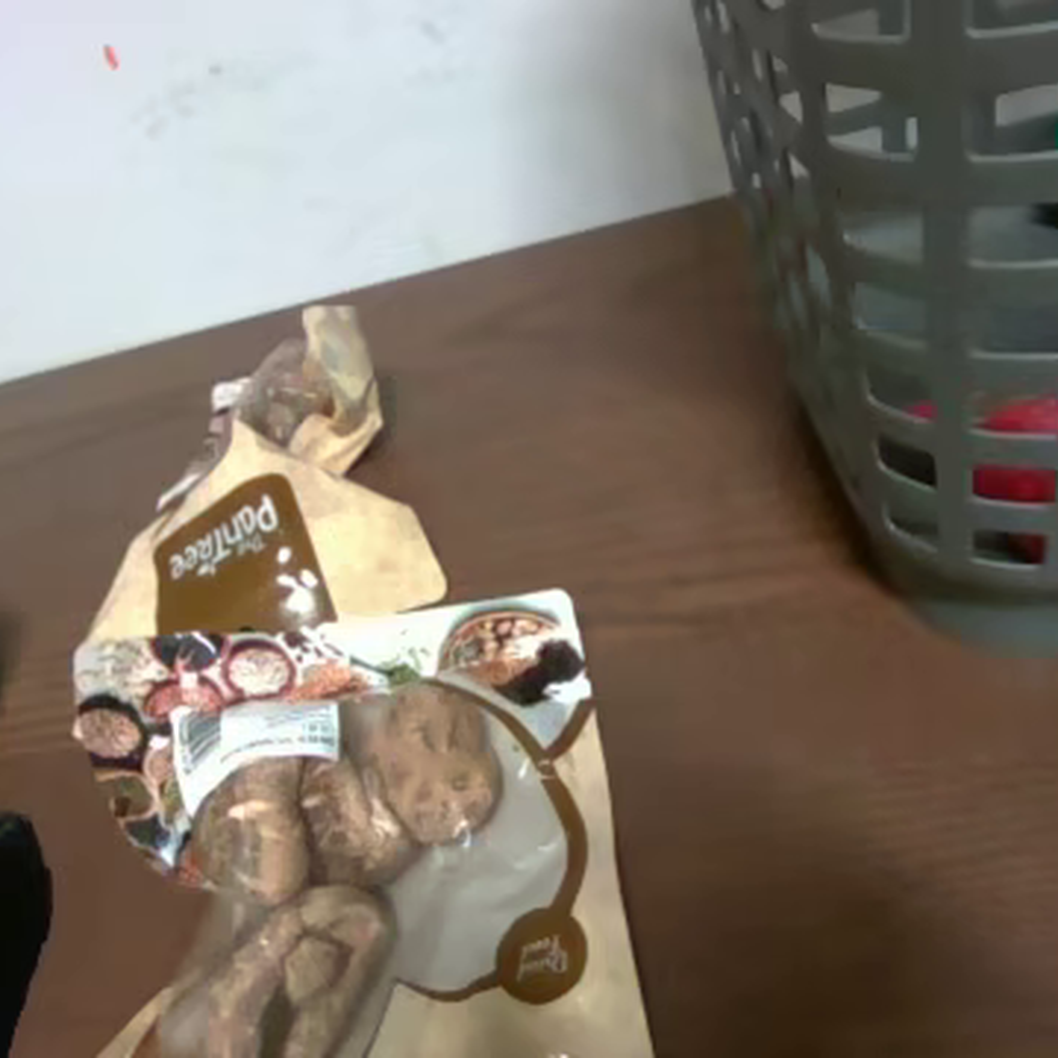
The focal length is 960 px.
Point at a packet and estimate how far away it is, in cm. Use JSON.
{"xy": [362, 789], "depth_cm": 25.8}
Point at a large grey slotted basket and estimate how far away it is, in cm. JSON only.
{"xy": [950, 304], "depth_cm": 19.8}
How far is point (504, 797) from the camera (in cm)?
28.1
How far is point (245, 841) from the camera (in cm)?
24.0
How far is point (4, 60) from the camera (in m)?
0.541
